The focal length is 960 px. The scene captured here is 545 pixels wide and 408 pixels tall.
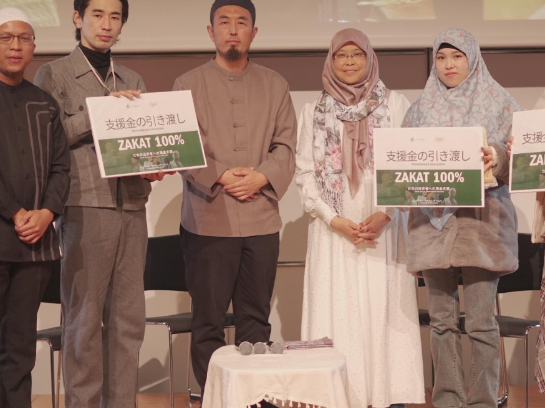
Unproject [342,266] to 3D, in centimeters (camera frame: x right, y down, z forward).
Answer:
(32, 28, 431)

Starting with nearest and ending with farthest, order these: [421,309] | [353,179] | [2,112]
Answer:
[2,112]
[353,179]
[421,309]

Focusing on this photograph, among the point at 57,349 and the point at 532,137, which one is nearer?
the point at 532,137

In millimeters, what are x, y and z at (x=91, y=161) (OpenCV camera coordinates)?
(-729, -175, 3923)

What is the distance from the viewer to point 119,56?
5248 millimetres

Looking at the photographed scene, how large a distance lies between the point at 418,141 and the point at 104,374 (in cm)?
163

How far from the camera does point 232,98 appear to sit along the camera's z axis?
13.9 feet

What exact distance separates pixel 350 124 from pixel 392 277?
0.72m

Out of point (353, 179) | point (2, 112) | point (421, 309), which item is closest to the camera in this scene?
point (2, 112)

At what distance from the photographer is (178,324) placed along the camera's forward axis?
15.2 feet

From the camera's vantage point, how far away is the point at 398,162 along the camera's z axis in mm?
3834

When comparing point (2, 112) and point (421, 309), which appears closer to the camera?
point (2, 112)

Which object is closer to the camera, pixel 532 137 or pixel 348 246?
pixel 532 137

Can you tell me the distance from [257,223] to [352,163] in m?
0.50

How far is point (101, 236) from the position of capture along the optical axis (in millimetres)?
3912

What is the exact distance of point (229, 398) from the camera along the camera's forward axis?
145 inches

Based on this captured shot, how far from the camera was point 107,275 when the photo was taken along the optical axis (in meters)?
3.94

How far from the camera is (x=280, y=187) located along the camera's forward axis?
4212mm

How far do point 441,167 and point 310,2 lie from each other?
173 cm

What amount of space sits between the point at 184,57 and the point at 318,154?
1.38 metres

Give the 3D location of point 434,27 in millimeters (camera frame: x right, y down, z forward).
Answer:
(875, -951, 5097)

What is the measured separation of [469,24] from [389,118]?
1147 millimetres

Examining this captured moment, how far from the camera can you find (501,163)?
12.7 ft
